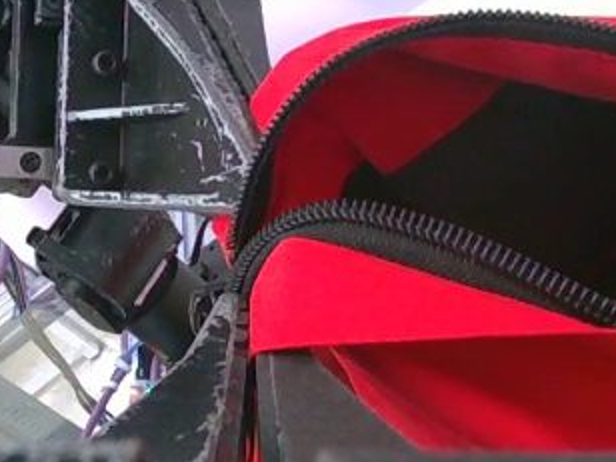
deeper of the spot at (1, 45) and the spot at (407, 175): the spot at (1, 45)
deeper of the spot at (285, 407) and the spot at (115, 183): the spot at (115, 183)
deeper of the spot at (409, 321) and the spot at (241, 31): the spot at (241, 31)
